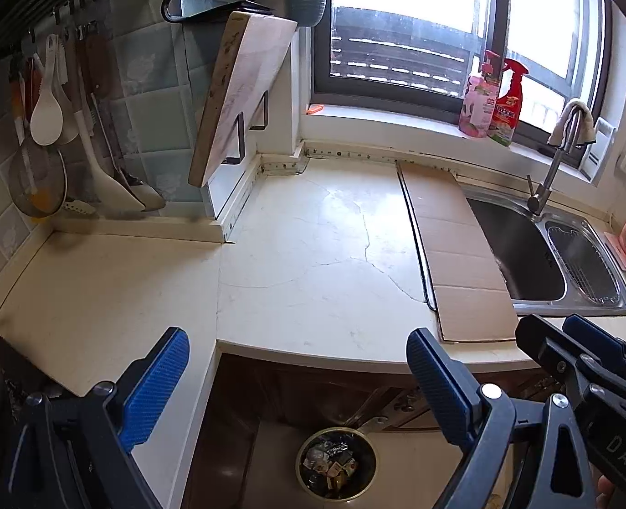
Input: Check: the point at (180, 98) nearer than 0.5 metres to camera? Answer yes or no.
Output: Yes.
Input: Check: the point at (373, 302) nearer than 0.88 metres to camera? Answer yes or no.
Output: Yes.
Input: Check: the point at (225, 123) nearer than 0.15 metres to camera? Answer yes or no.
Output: No.
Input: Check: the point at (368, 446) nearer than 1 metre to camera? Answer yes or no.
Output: Yes.
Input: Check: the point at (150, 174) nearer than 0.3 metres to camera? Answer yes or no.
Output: No.
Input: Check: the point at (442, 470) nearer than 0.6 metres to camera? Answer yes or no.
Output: No.
